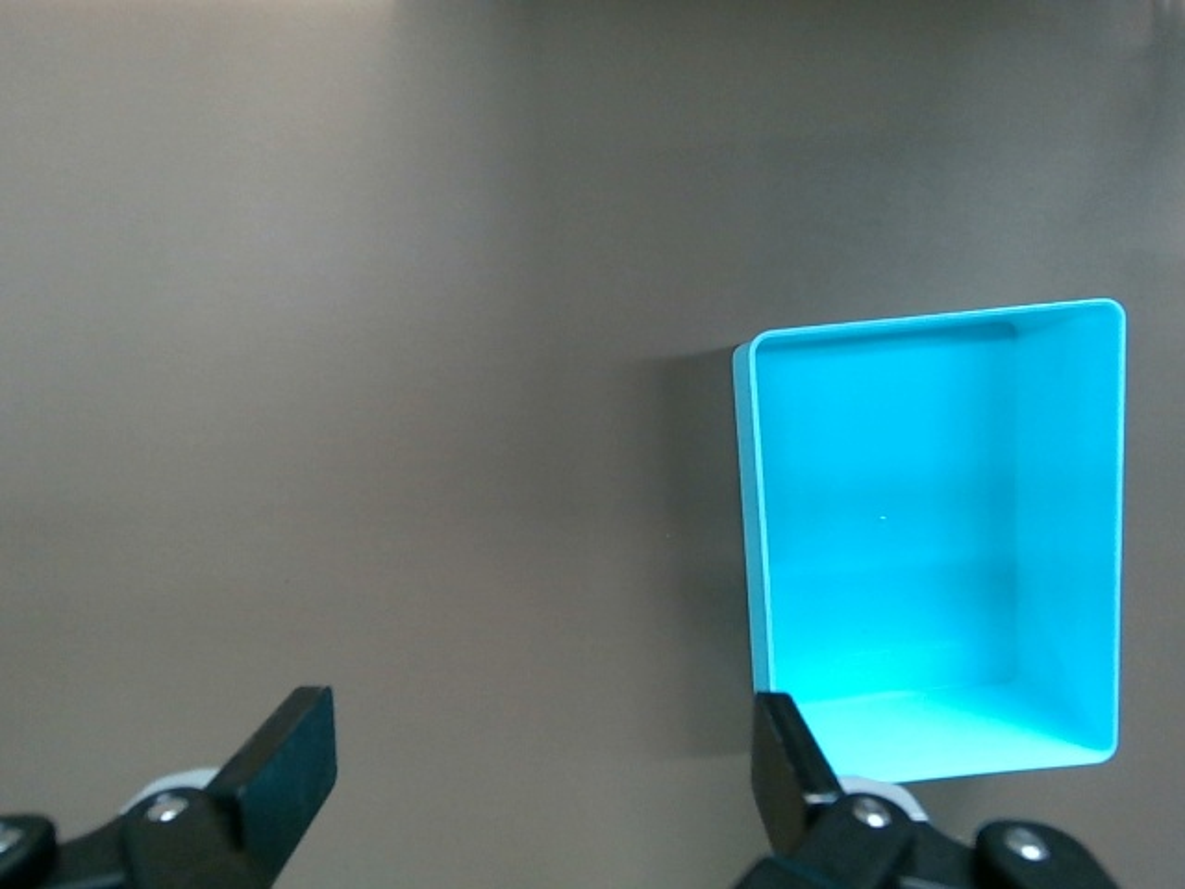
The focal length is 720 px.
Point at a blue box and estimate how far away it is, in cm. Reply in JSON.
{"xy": [932, 462], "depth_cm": 56.1}
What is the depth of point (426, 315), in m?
0.539
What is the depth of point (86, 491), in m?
0.554
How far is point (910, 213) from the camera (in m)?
0.532
